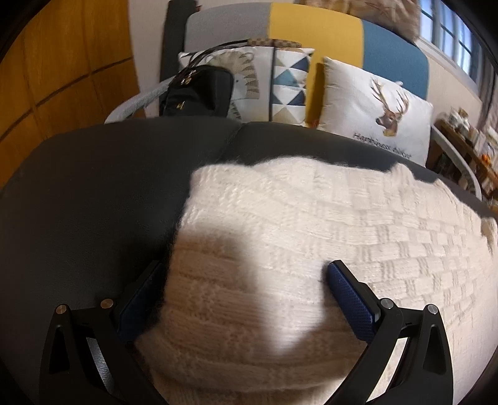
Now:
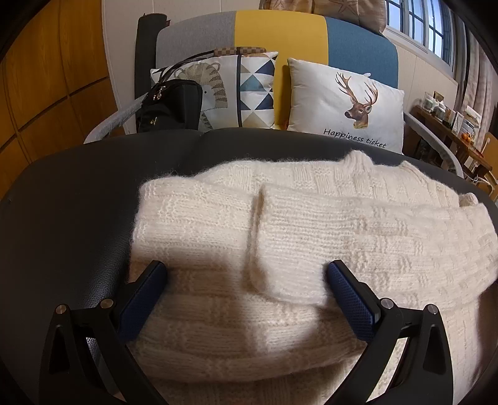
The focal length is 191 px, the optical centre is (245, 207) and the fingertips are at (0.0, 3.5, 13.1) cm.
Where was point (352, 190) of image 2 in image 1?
[399, 204]
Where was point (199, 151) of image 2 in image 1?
[241, 141]
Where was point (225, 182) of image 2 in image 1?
[288, 179]
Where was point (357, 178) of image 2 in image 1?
[404, 192]
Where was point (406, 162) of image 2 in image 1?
[439, 180]
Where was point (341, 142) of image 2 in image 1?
[370, 148]
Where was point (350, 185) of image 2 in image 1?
[398, 198]
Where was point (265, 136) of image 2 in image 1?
[303, 134]
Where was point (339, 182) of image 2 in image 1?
[388, 194]
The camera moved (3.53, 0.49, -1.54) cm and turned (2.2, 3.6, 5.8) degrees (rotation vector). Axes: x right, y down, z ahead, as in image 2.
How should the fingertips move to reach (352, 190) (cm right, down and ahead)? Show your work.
Same point in image 1: (399, 204)
Lens distortion: too large to triangulate
Estimated depth ≈ 16.4 cm
Right of the camera ≈ 10.4 cm
Down from the camera ≈ -1.7 cm
From the fingertips = (right, down, depth) - fingertips = (10.4, -1.7, 16.4) - (0.0, 3.5, 13.1) = (10.4, -5.2, 3.3) cm
Between the fingers? no
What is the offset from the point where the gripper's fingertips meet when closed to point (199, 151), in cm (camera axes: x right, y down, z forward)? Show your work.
Same point in image 1: (241, 141)
Lens distortion: too large to triangulate
Estimated depth ≈ 24.5 cm
Right of the camera ≈ -6.2 cm
Down from the camera ≈ -7.5 cm
From the fingertips = (right, down, depth) - fingertips = (-6.2, -7.5, 24.5) - (0.0, 3.5, 13.1) = (-6.2, -11.0, 11.4) cm
Between the fingers? no
